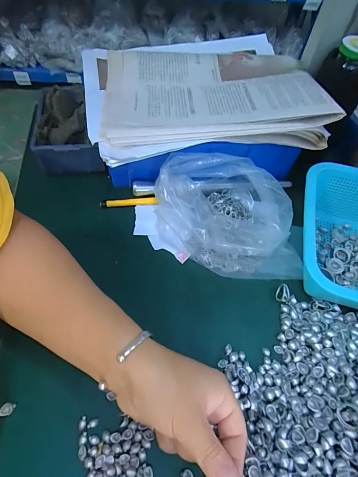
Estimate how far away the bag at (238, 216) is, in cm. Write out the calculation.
Endpoints: (156, 216), (292, 216)
Physical span ≈ 17.1 cm
Span in pixels = 292 − 156 = 136 px
Focal length ≈ 290 px
Distance from the camera = focal length × physical span / span in pixels = 290 × 17.1 / 136 = 36.5 cm
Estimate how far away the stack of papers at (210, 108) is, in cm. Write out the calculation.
Endpoints: (87, 131), (344, 111)
Physical span ≈ 35.5 cm
Span in pixels = √((344 − 87)² + (131 − 111)²) = 258 px
Distance from the camera = focal length × physical span / span in pixels = 290 × 35.5 / 258 = 39.9 cm
